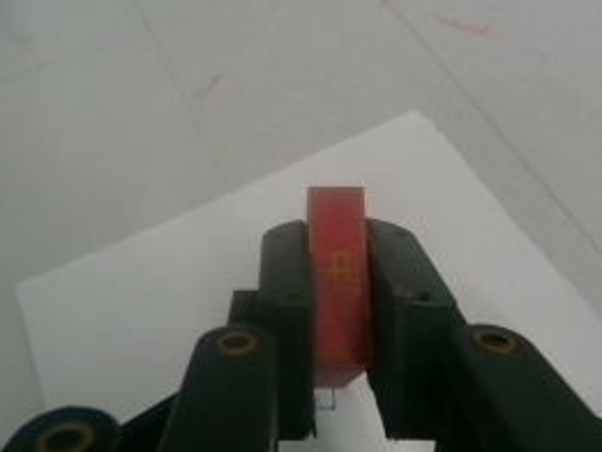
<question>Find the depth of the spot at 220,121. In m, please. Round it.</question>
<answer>0.18 metres</answer>
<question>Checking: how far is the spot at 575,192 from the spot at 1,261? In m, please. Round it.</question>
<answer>0.18 metres</answer>
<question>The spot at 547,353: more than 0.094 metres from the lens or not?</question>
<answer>yes</answer>
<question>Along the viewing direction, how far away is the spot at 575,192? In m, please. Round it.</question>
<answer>0.16 metres</answer>
